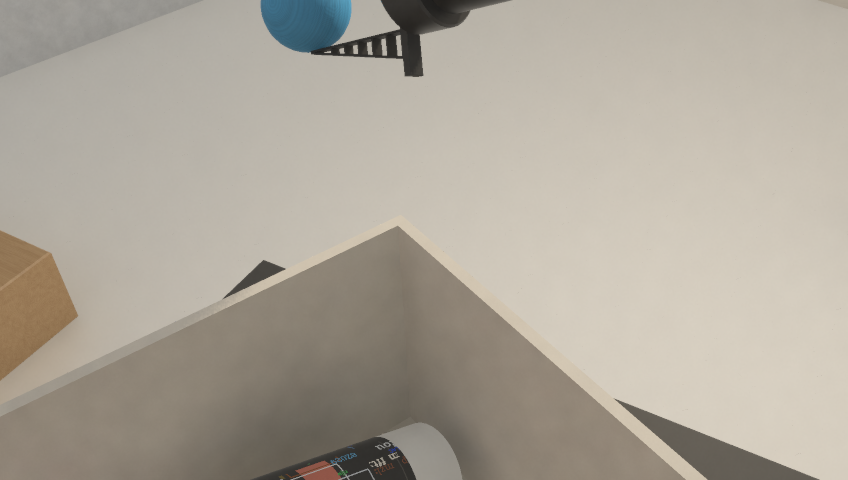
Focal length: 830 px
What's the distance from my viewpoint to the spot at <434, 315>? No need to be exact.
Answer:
approximately 0.6 meters
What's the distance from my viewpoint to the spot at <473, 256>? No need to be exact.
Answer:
approximately 2.1 meters
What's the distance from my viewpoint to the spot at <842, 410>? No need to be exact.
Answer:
approximately 1.7 meters
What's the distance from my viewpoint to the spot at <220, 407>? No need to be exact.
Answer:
approximately 0.6 meters
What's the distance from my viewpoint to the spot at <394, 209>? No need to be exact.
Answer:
approximately 2.3 meters
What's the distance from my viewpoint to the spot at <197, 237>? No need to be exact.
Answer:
approximately 2.2 meters
